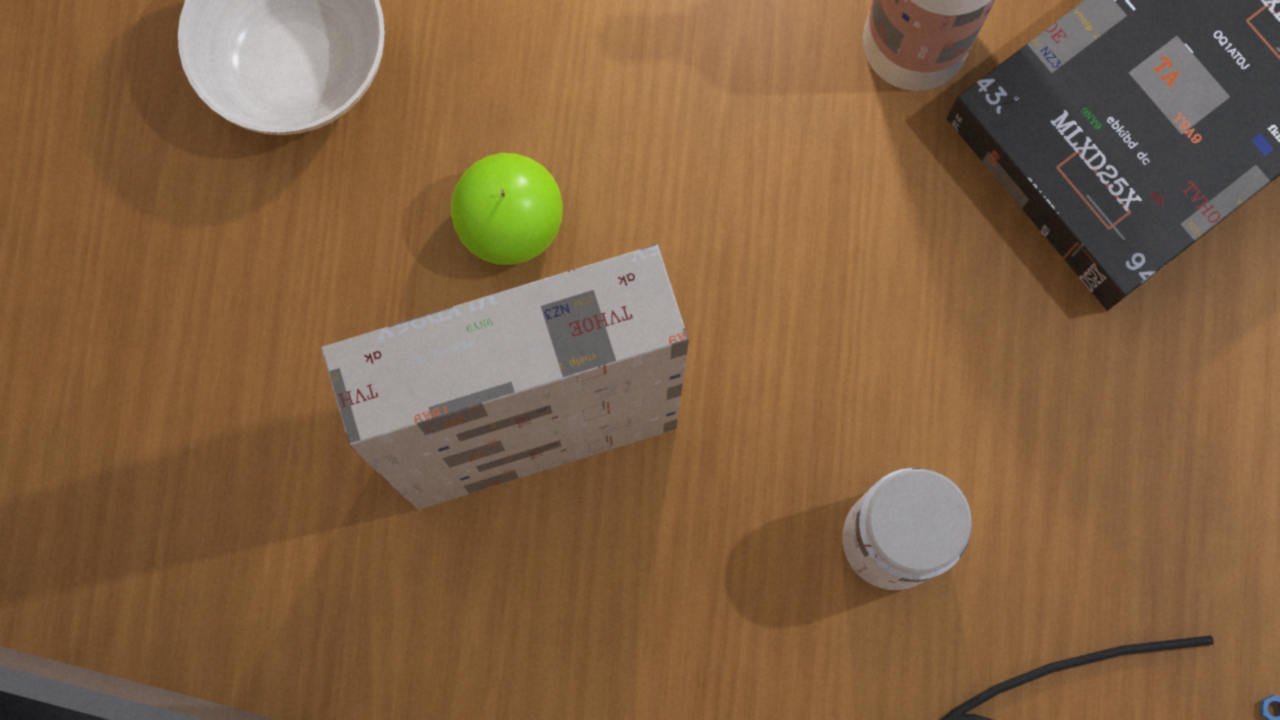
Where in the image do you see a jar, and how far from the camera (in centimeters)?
[907,529], 118.4 centimeters

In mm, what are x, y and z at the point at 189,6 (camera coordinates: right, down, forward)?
(-309, -243, 1322)

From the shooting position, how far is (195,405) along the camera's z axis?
4.353 ft

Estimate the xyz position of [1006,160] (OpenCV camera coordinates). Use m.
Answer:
(0.250, -0.136, 1.315)

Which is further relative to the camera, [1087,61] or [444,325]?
[1087,61]

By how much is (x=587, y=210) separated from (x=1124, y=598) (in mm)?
455

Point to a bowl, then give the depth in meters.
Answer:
[281,59], 1.368 meters

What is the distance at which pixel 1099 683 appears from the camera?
50.93 inches

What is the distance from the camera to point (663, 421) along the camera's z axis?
4.161 ft

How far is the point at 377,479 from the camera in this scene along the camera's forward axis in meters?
1.318

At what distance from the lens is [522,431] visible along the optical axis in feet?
3.703

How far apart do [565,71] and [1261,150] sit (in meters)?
0.484

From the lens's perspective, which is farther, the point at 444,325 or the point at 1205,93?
the point at 1205,93

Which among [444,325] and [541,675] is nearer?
[444,325]

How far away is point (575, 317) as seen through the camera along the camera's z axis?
1011 mm

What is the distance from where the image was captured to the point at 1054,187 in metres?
1.303

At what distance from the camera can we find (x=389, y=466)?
1102mm

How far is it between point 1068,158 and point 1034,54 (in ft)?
0.252

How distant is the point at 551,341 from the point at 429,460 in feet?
0.512
